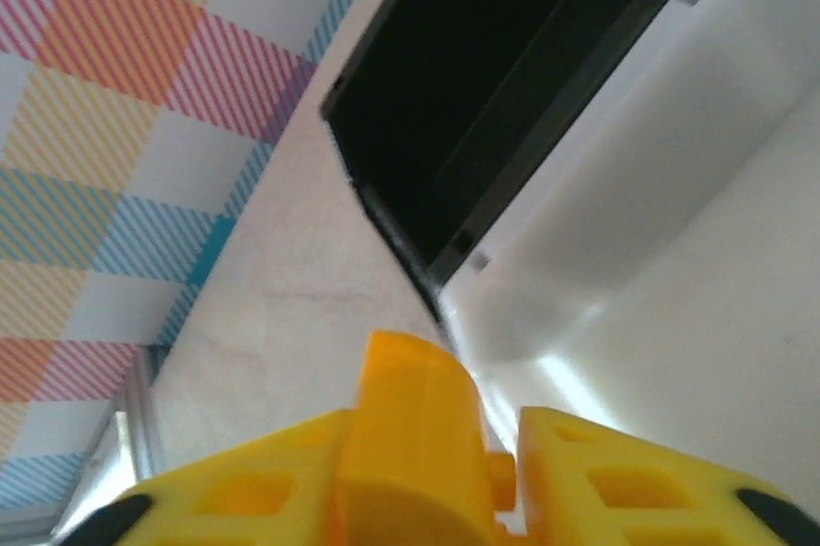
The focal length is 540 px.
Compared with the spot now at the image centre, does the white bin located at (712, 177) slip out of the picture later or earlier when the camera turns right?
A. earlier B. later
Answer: B
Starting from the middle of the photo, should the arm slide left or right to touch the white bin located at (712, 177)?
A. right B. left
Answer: A
